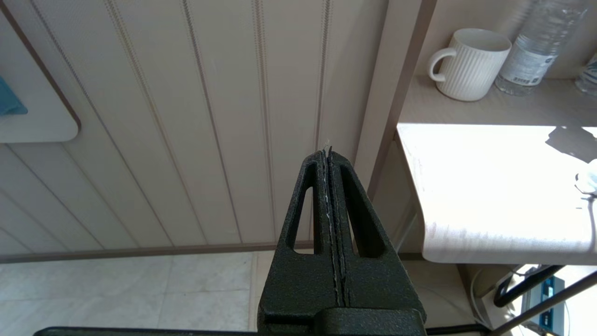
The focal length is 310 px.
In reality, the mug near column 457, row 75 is 100 millimetres wide.
